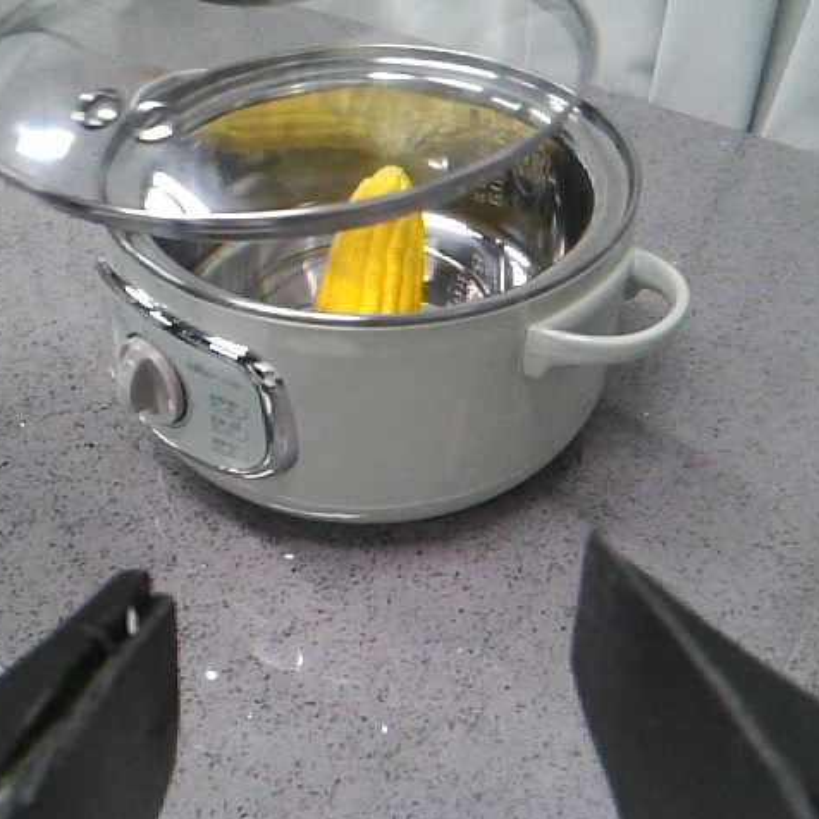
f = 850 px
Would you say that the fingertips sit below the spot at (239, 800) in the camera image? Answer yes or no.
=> no
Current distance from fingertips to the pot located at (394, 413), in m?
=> 0.208 m
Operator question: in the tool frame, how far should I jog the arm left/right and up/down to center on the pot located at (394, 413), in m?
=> right 0.011 m / down 0.050 m
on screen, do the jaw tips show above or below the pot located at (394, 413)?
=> below
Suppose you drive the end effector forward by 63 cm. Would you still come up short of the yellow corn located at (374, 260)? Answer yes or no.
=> no
